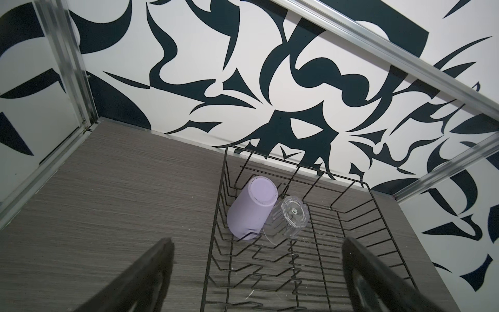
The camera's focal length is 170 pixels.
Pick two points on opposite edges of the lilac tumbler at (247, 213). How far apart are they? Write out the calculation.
True span ≈ 14.3 cm
Opposite edges: (235, 236), (267, 178)
Span in the image = √((267 − 235)² + (236 − 178)²) = 66 px
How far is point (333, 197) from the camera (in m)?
0.623
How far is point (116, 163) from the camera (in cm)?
41.1
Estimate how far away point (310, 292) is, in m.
0.393
